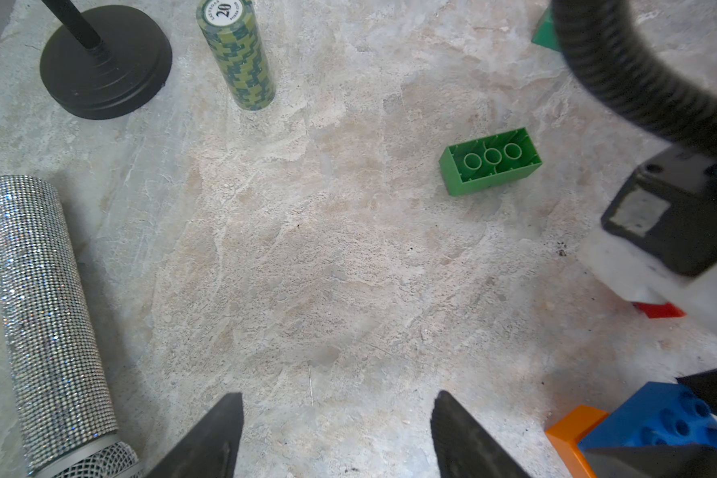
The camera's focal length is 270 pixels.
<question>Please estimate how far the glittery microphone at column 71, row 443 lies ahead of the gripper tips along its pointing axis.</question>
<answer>2cm</answer>
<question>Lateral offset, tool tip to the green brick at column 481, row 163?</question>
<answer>Right: 11cm</answer>
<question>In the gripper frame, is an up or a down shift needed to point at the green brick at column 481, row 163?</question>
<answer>Up</answer>
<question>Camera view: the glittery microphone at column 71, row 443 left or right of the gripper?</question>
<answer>Left</answer>
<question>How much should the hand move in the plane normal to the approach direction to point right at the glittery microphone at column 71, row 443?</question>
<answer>Left: 14cm; down: 6cm</answer>
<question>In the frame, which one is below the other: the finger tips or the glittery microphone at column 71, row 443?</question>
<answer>The glittery microphone at column 71, row 443</answer>
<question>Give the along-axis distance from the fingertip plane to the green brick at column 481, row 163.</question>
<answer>14cm</answer>
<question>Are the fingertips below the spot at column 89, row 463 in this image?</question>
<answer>No</answer>
